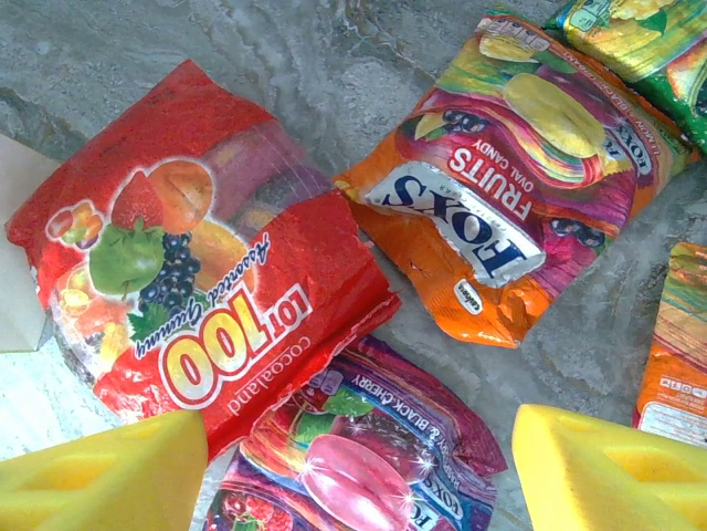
Looking at this photo, what's the depth of the orange packet at [674, 343], in mm?
Answer:
196 mm
How much larger is the depth of the spot at [391, 41] than that of the yellow-green packet at [641, 44], in mm?
Answer:
56 mm
What's the camera depth reading for the purple packet at [365, 465], in mm?
Answer:
185 mm
Estimate how far from the lens the spot at [56, 474] is. Report lengths in mm.
Answer:
70 mm
Distance from camera to the spot at [561, 345] minus distance to the red packet at [188, 299]: what is it, in mm?
Answer:
32 mm
Which is the more distant of the spot at [132, 191] and the spot at [409, 81]?
Answer:
The spot at [409, 81]
depth of the spot at [212, 398]
Report lengths in mm.
Answer:
175 mm
